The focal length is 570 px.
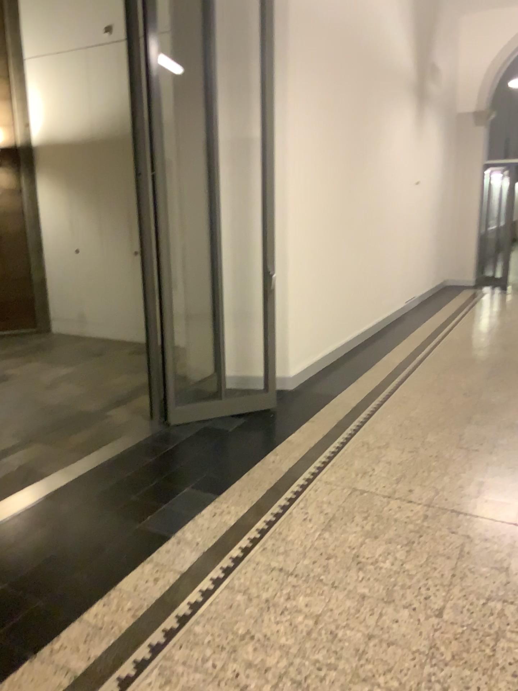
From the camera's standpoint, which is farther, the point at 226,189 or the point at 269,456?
the point at 226,189

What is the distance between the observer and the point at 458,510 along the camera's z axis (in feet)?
9.22

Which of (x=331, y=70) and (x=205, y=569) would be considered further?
(x=331, y=70)

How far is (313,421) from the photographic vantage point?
396 centimetres

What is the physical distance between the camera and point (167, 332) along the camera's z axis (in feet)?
14.1

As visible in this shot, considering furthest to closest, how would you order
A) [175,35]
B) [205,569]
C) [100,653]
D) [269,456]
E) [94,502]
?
1. [175,35]
2. [269,456]
3. [94,502]
4. [205,569]
5. [100,653]

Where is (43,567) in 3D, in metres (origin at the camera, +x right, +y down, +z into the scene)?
(-0.90, 0.96, 2.40)

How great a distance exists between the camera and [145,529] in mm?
2672

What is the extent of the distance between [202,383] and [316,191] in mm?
1837

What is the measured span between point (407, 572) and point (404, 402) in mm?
2104

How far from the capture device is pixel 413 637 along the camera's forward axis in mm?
1999

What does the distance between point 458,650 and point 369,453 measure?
1571 millimetres

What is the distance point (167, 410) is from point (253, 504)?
131 centimetres

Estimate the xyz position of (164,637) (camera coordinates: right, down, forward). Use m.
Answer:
(-0.33, 1.05, 2.00)

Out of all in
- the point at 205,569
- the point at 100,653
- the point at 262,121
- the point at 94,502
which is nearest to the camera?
the point at 100,653

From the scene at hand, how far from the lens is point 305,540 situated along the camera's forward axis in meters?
2.57

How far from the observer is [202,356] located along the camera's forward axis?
15.5ft

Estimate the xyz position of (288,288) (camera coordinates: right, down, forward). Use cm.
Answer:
(25, -39, 455)

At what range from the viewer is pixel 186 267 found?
15.6 feet

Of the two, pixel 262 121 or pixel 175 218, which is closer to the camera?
pixel 262 121

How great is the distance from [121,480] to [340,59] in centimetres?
383

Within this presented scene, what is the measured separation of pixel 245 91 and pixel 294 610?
356cm

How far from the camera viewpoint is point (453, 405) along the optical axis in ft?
13.9
